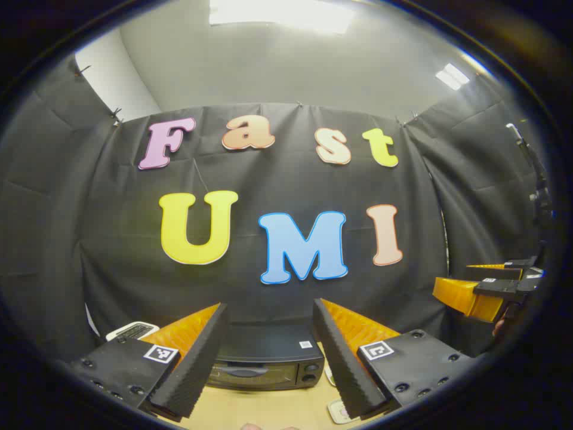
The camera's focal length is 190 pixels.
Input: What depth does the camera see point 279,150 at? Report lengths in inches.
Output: 35
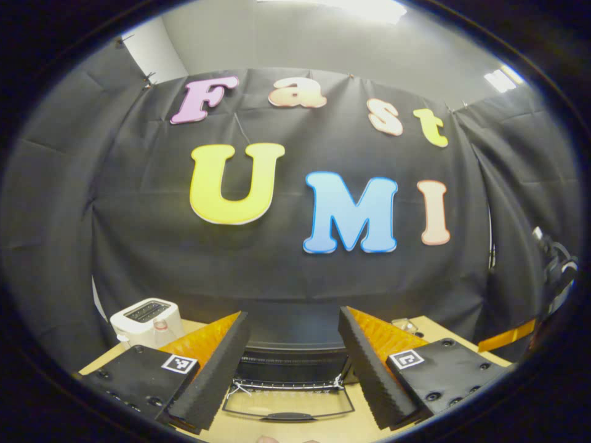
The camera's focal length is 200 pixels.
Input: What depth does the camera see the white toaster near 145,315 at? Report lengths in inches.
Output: 14
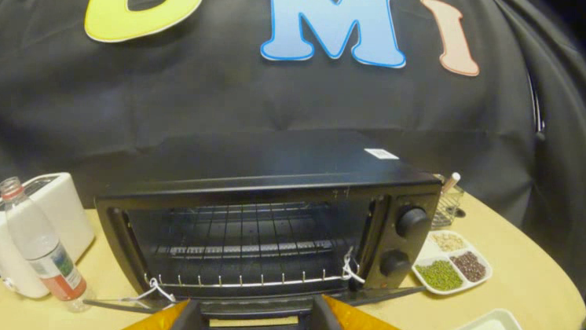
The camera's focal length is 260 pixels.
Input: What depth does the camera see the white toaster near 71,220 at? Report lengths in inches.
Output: 12
